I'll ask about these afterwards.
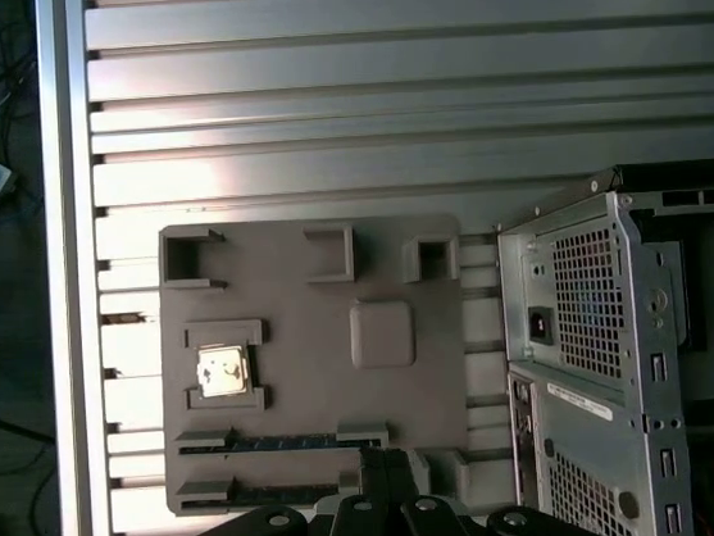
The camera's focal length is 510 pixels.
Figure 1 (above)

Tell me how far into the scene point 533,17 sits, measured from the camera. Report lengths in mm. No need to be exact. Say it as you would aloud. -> three hundred eighty-nine millimetres
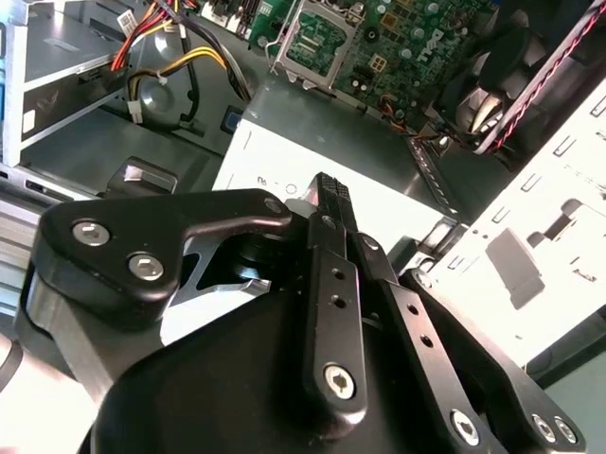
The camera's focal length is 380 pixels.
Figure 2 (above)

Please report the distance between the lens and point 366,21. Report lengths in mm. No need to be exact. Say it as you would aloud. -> two hundred ninety millimetres
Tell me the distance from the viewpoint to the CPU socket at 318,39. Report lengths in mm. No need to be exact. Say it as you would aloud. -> three hundred millimetres
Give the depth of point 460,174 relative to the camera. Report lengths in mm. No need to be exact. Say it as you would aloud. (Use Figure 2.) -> two hundred sixty-two millimetres
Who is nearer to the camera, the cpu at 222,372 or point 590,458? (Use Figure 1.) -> point 590,458
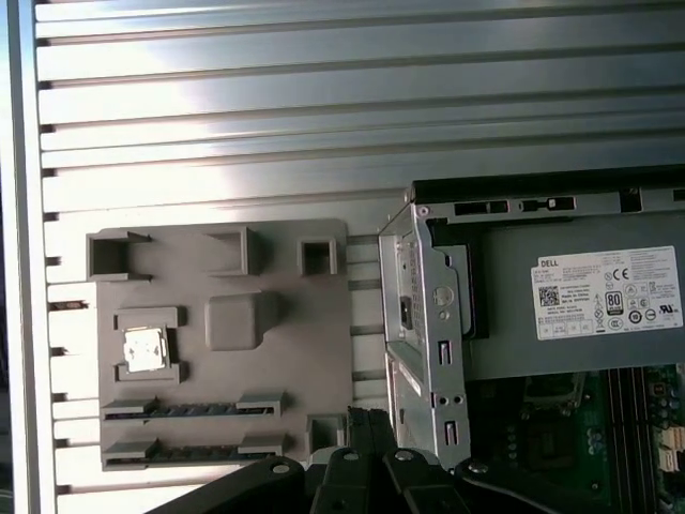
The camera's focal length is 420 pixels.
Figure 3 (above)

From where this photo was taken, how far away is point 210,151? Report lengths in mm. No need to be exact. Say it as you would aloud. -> three hundred seventy-eight millimetres
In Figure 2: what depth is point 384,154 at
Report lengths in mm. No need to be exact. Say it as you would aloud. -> two hundred sixty-five millimetres
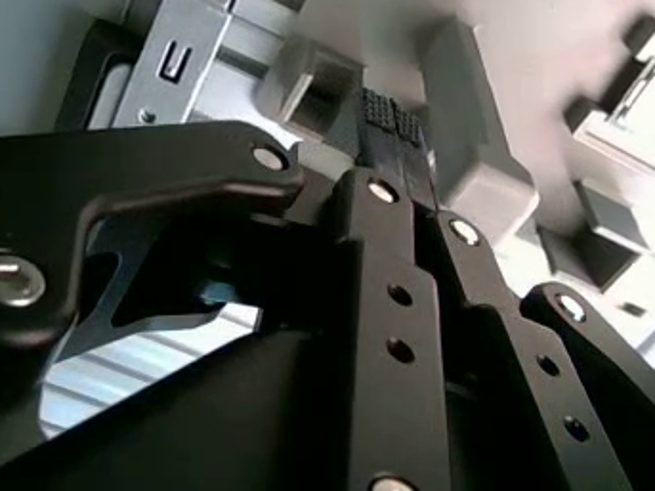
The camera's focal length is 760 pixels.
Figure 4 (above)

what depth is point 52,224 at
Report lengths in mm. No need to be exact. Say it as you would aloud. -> eighty-two millimetres
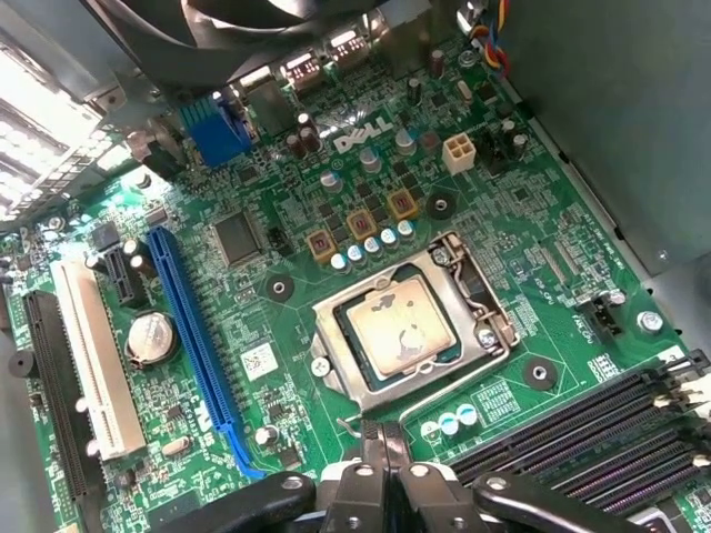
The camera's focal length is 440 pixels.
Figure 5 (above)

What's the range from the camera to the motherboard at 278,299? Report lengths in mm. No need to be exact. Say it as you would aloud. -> one hundred eighty-three millimetres
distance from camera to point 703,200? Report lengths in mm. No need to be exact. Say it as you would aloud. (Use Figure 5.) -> one hundred thirty millimetres
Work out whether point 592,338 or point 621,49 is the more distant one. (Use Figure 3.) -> point 621,49
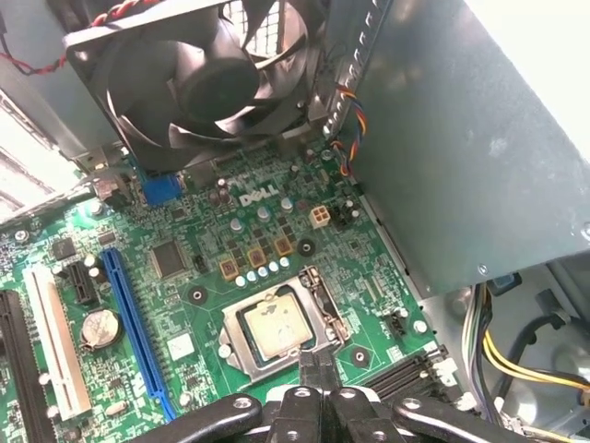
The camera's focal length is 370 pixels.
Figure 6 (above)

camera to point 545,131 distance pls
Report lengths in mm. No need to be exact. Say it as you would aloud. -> one hundred nineteen millimetres
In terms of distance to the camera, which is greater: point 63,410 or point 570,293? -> point 570,293
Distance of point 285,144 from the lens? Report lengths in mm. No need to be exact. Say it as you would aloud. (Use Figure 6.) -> two hundred forty-four millimetres
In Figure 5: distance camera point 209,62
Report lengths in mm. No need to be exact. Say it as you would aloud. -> one hundred forty-three millimetres
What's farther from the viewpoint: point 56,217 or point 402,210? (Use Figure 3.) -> point 56,217
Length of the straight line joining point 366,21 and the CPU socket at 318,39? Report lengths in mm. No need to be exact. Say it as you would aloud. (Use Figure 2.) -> forty millimetres
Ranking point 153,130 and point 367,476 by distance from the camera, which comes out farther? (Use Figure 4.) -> point 153,130
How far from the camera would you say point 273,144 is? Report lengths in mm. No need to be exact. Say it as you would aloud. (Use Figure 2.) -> two hundred one millimetres
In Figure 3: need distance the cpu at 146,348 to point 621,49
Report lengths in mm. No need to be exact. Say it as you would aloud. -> five hundred two millimetres
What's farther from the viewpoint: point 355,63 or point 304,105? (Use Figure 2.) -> point 355,63
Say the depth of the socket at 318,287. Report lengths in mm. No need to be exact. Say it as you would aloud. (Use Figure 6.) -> two hundred thirty-three millimetres
